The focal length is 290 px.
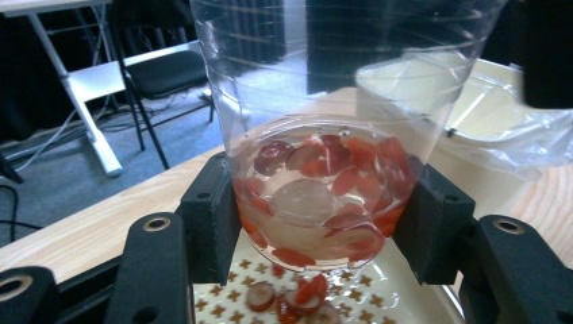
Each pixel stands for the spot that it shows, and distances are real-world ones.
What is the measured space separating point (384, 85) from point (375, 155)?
18mm

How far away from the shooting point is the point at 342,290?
0.525ft

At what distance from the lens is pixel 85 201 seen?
124.1cm

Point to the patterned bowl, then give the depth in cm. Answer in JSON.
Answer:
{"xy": [379, 299], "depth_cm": 15.6}

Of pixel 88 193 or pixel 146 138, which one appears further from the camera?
pixel 146 138

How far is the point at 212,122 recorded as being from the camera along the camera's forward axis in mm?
1714

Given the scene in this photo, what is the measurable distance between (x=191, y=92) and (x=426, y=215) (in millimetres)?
2126

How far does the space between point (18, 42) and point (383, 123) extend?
1.973m

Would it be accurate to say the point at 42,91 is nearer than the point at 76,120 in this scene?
Yes

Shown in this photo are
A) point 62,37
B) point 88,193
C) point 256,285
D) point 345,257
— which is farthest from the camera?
point 62,37

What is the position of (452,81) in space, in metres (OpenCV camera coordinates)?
(0.035, -0.017, 0.061)

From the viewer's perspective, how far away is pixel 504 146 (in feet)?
0.671

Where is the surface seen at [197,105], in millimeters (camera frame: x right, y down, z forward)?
(-556, -356, 1866)

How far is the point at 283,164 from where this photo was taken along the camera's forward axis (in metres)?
0.072

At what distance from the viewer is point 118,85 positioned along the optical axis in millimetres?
1562

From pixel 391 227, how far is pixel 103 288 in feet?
0.249

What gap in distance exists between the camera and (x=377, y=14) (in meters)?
0.051

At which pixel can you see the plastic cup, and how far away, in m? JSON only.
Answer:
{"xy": [325, 135], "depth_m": 0.066}

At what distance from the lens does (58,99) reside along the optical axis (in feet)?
5.345
